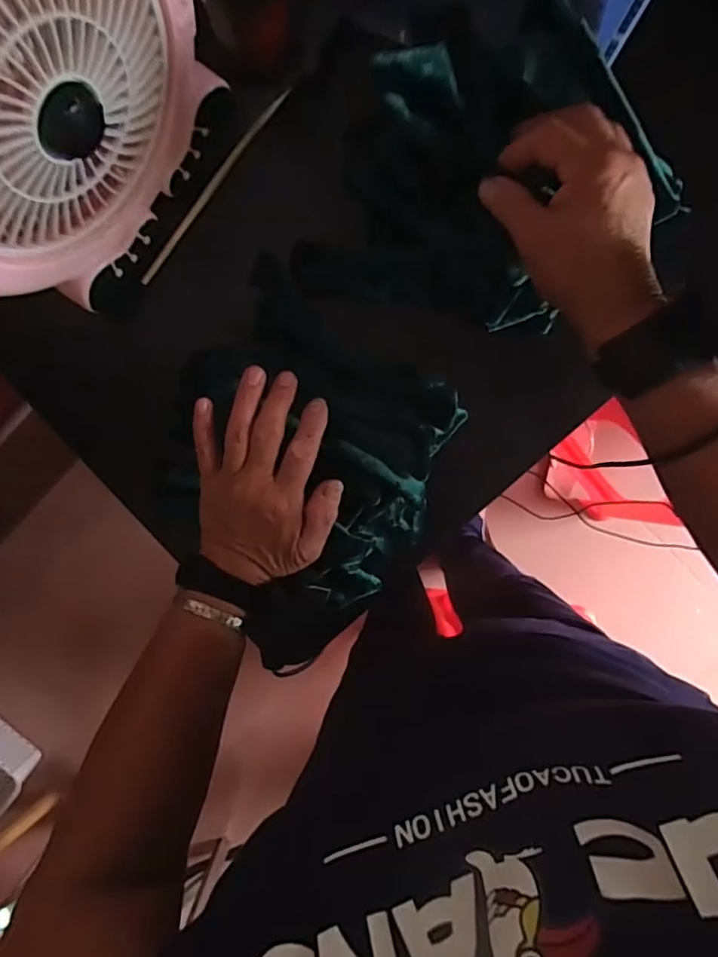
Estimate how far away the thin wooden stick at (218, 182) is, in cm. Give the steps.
Endpoints: (285, 89), (142, 285)
Real size ≈ 19.5 cm
Apparent size = √((285 - 142)² + (285 - 89)²) = 243 px
Focal length ≈ 570 px
Distance = focal length · real size / apparent size = 570 · 19.5 / 243 = 45.7 cm
